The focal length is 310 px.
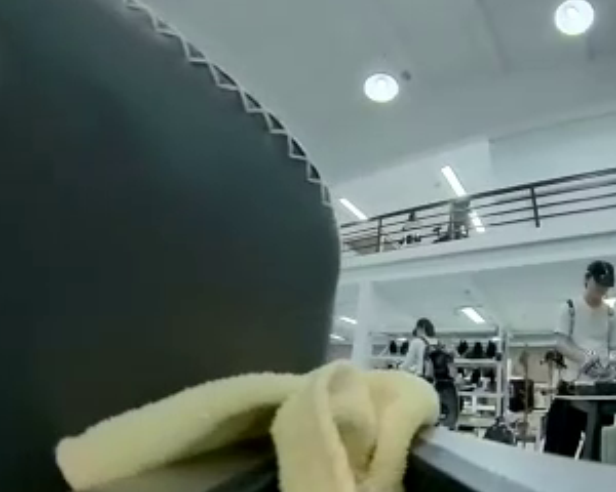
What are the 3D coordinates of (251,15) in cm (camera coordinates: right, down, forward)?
(-111.8, -414.2, 502.4)

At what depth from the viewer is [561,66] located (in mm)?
4094

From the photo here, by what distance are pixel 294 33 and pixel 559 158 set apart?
5060 mm

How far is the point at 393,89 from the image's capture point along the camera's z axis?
4602 mm

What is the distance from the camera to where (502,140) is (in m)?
4.802

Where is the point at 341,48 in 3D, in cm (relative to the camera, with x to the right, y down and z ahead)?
(52.1, -366.6, 527.4)

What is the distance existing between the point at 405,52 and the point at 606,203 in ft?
13.728

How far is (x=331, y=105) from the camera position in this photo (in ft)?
21.208

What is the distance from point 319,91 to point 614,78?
219.81 inches

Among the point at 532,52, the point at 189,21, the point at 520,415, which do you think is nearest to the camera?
the point at 520,415

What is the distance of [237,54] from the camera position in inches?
228.26

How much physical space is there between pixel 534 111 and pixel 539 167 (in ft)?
3.687

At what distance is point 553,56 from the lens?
401.9 centimetres

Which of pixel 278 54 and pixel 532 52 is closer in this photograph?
pixel 532 52

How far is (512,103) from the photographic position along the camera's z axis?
4672 millimetres

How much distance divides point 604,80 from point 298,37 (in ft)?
17.935

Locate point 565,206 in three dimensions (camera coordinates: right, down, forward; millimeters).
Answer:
(3657, -674, 3557)

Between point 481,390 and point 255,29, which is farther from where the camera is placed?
point 255,29

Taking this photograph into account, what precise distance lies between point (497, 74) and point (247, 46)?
474.8cm

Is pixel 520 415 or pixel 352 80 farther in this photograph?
pixel 352 80

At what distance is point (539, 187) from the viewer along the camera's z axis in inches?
152.39

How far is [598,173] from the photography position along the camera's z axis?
129.16 inches

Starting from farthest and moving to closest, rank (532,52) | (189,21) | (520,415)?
(189,21) > (532,52) > (520,415)
